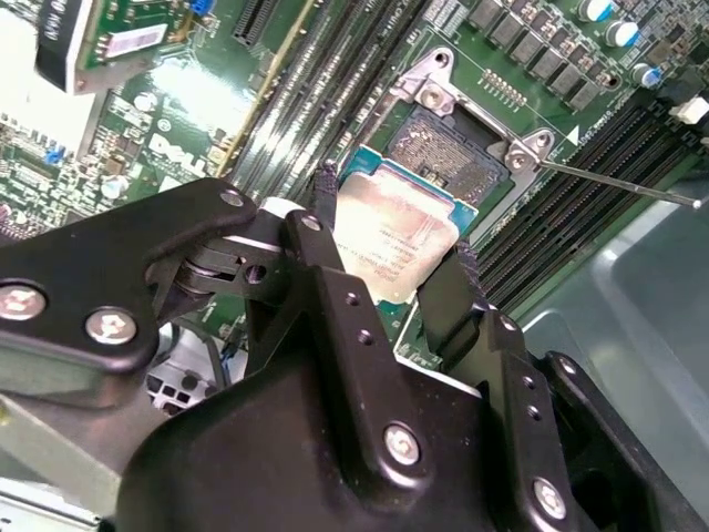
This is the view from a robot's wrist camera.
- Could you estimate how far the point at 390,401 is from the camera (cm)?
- Maybe 6.8 centimeters.
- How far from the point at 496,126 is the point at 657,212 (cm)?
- Just about 9.0 centimeters.
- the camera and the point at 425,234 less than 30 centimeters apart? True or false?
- true
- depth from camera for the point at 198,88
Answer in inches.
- Depth: 7.1 inches.
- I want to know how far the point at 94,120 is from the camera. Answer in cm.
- Around 18.8 centimeters.
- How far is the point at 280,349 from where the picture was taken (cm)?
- It's 9.3 centimeters away.
